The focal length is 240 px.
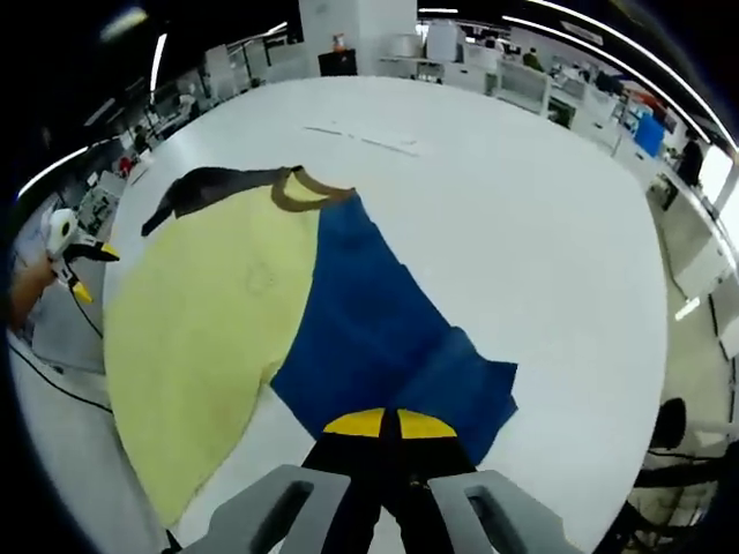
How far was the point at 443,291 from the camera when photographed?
20.2 cm

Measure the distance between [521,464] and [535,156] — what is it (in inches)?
18.59

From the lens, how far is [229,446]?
0.451 feet

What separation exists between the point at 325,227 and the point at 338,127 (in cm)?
31.4

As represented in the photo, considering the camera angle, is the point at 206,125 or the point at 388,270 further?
the point at 206,125

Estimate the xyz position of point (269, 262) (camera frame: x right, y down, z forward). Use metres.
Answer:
(-0.111, -0.033, 0.222)

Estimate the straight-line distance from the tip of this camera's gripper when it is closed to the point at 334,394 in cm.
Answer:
5.7

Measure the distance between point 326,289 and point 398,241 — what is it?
0.084m

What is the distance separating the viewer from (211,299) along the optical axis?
20.6 centimetres

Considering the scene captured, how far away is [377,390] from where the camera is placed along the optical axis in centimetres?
16.0

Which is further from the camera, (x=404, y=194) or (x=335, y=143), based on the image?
(x=335, y=143)

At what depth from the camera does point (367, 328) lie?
184 mm

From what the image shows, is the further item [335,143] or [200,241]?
[335,143]

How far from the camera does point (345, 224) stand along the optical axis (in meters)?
0.240

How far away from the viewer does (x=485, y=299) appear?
0.196 metres

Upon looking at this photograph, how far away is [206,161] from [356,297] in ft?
1.894

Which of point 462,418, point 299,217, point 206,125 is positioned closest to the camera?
point 462,418

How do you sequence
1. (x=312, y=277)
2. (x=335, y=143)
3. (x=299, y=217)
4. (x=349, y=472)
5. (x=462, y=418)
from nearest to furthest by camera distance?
(x=349, y=472), (x=462, y=418), (x=312, y=277), (x=299, y=217), (x=335, y=143)

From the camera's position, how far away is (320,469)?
2.42 inches

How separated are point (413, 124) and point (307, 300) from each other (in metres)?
0.412

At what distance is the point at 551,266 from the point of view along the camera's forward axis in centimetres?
21.1

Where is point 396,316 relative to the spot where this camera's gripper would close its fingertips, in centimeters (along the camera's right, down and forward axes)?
(0.0, -3.9, 6.1)

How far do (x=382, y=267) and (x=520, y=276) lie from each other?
0.130 m

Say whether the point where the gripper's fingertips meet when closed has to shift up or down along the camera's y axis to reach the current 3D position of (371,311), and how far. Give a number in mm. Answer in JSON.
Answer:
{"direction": "up", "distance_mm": 44}

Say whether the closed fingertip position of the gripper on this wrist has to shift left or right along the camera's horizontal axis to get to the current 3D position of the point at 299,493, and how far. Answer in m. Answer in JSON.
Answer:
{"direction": "left", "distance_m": 0.035}

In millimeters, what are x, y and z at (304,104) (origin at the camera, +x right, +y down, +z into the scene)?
(-239, -586, 549)

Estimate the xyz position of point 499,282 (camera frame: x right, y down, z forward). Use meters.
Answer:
(0.105, -0.013, 0.204)
